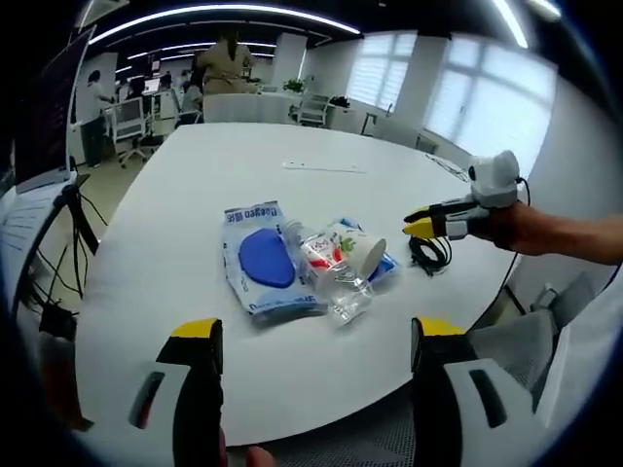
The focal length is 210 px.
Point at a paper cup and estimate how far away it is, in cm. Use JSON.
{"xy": [362, 248], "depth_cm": 27.5}
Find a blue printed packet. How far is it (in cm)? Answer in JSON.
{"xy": [293, 302], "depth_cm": 24.5}
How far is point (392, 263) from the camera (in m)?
0.333
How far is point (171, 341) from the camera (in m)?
0.069
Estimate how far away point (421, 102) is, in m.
2.356
